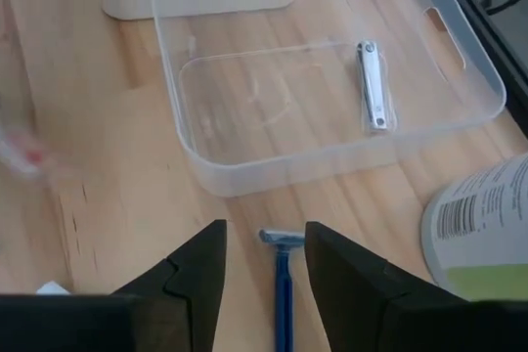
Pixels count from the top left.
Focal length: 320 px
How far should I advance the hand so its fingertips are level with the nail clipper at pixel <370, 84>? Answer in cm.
About 18 centimetres along the axis.
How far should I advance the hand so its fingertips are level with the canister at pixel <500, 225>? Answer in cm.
About 5 centimetres along the axis.
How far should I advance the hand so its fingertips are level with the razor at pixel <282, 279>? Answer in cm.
About 8 centimetres along the axis.
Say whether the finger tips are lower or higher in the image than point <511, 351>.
The finger tips are higher in the image.
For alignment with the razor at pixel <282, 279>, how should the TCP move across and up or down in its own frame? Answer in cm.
Just 2 centimetres to the right and 8 centimetres down.
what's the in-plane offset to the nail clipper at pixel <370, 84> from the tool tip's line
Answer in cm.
Slide 10 centimetres to the right and 4 centimetres up.
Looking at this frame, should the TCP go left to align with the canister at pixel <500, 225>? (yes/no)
no
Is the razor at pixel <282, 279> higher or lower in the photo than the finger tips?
In the photo, the razor at pixel <282, 279> appears lower than the finger tips.
